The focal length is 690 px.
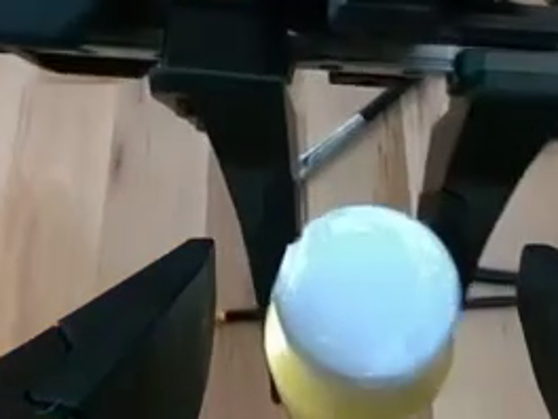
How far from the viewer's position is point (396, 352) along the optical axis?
0.322 ft

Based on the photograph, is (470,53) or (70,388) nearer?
(70,388)

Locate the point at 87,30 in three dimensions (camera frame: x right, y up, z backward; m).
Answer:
(-0.040, 0.038, -0.143)

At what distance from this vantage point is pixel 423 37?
149 millimetres

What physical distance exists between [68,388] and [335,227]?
52 millimetres

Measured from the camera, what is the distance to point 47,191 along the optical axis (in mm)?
303

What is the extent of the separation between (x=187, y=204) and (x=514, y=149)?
17.9 cm

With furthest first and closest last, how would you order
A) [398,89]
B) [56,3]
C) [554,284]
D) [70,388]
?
[398,89] > [56,3] > [554,284] > [70,388]

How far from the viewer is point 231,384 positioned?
0.878 feet

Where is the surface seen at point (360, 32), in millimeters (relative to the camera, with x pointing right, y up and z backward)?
(18, 39, -148)

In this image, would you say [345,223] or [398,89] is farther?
[398,89]

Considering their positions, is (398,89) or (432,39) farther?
(398,89)

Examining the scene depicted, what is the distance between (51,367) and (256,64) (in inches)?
3.50

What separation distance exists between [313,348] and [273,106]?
6.3cm

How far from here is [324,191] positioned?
0.300 m

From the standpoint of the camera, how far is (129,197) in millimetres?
300

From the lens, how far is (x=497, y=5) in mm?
148

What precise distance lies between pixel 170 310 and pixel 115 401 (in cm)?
1.7

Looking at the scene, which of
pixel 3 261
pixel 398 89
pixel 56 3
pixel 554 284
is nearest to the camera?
pixel 554 284

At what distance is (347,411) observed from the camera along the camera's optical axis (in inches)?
4.10

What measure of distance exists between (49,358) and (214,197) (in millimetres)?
229

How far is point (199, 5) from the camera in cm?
14.7

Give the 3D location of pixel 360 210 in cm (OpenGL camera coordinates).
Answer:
(1.3, 0.0, -10.8)
